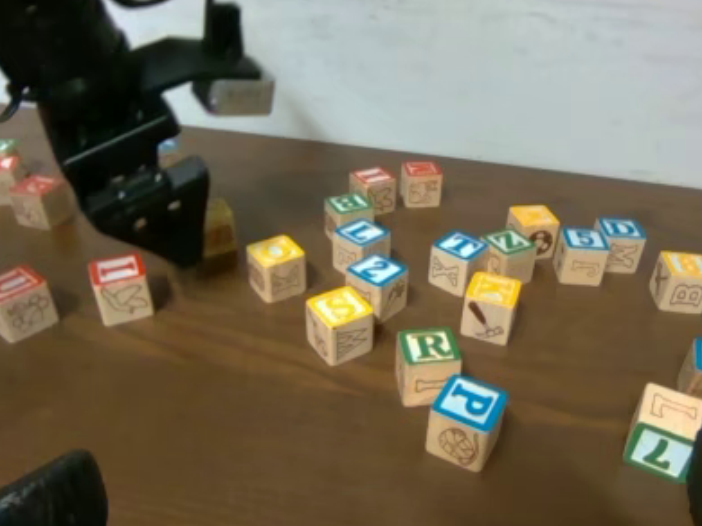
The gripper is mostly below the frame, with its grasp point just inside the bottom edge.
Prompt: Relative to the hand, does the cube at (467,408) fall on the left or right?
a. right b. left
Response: a. right

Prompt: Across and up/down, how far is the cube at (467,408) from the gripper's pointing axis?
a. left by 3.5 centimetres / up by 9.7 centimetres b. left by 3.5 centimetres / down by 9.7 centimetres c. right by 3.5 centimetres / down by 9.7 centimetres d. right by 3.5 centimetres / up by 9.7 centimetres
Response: c. right by 3.5 centimetres / down by 9.7 centimetres

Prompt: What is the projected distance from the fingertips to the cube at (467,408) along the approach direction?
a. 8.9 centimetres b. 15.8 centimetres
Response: b. 15.8 centimetres

